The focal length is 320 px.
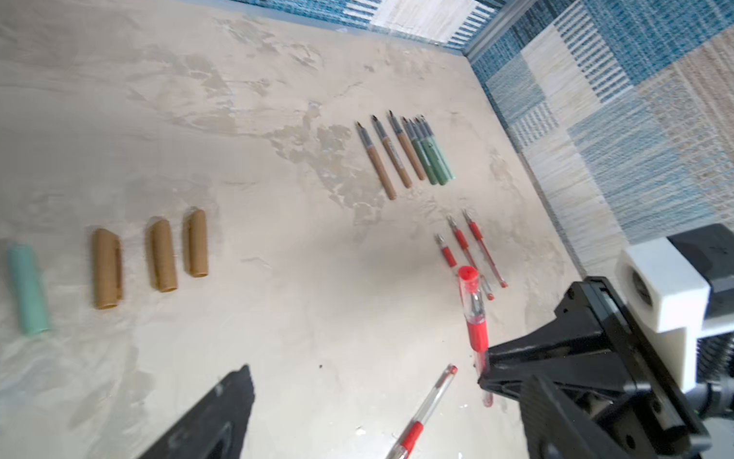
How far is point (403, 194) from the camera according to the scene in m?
0.492

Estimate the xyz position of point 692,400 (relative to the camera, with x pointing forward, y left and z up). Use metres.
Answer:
(0.194, -0.199, -0.097)

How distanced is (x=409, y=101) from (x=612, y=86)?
440 mm

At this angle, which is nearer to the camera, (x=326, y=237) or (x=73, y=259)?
(x=73, y=259)

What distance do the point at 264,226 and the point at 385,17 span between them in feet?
1.621

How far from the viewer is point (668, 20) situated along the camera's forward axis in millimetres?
542

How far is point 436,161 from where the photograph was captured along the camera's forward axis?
21.59 inches

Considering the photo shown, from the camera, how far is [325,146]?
439 millimetres

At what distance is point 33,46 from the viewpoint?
0.297m

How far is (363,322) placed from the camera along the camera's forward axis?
382 millimetres

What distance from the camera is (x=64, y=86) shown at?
0.300 m

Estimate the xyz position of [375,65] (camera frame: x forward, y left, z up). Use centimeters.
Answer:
(56.8, -1.6, 27.8)

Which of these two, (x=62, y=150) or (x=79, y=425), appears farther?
(x=62, y=150)

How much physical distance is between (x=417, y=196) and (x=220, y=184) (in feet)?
0.920

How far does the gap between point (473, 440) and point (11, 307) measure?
17.74 inches

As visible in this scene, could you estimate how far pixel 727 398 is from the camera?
19.4cm

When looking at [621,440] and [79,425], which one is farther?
[79,425]

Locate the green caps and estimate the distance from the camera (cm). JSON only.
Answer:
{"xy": [29, 291], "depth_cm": 23.6}
